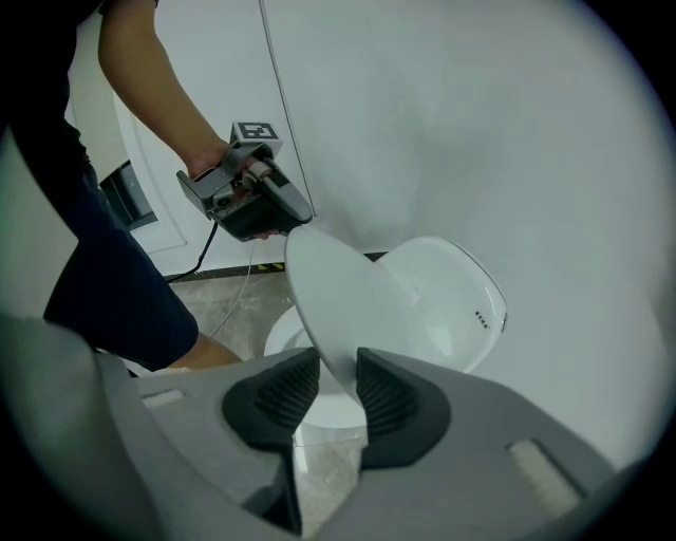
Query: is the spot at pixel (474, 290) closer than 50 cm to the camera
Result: yes
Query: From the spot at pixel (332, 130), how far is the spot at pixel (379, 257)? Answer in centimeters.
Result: 88.9 cm
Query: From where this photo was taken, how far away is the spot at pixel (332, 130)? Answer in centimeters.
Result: 59.0 cm
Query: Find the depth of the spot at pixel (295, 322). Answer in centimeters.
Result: 43.4 cm
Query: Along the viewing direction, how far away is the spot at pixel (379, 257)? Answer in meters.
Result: 1.209 m
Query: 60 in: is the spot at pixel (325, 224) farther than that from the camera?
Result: no
